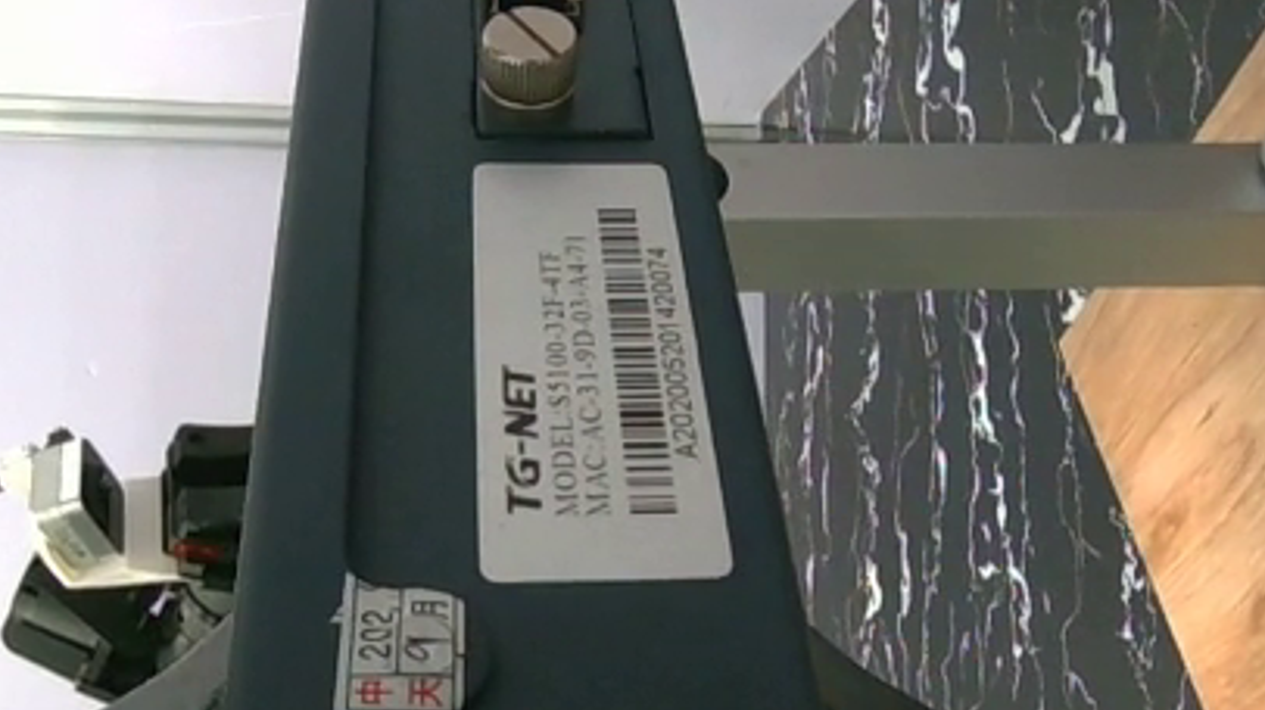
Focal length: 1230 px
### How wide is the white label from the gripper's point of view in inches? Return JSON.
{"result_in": 0.8}

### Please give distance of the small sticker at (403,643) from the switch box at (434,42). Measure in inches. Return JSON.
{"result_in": 2.9}

